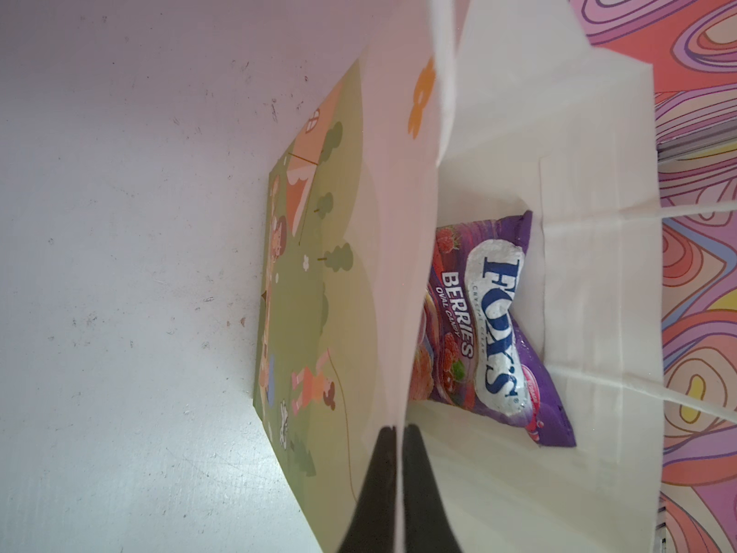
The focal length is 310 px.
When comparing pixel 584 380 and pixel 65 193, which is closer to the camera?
pixel 584 380

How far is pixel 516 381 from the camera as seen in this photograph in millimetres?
167

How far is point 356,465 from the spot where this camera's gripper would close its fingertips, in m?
0.02

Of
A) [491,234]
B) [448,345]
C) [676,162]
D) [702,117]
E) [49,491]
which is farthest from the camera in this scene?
[676,162]

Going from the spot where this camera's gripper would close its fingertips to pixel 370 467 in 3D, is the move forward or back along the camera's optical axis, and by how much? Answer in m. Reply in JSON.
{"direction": "back", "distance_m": 0.018}

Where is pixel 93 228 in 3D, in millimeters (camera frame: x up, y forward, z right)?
(37, 266, -220)

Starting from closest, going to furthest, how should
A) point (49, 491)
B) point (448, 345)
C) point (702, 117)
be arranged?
point (448, 345), point (49, 491), point (702, 117)

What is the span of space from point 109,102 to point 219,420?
0.888 feet

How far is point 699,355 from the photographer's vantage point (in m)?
0.59

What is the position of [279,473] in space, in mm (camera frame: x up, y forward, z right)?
(-182, 317, -86)

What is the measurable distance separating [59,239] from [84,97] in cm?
10.8

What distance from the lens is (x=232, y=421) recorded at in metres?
0.30

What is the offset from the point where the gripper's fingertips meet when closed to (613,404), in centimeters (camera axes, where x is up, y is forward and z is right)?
(-0.8, 4.6, 11.1)

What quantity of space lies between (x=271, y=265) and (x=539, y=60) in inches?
8.23

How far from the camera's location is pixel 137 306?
276 mm

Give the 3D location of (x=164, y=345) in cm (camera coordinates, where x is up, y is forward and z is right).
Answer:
(-5.6, 28.3, -17.5)

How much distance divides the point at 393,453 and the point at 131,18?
38.0 cm

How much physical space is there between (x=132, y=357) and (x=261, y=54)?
290mm

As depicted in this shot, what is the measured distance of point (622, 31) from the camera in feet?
1.44

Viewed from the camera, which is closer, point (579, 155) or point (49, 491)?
point (579, 155)

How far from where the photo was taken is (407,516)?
6.4 centimetres

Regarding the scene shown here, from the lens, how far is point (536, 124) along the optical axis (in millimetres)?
155

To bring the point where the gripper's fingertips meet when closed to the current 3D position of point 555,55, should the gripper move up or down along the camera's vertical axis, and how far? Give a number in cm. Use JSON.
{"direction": "up", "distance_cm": 13.2}

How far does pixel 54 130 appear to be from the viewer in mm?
258

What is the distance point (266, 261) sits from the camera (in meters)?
0.28

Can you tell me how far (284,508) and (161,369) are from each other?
0.17 m

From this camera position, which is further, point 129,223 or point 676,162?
point 676,162
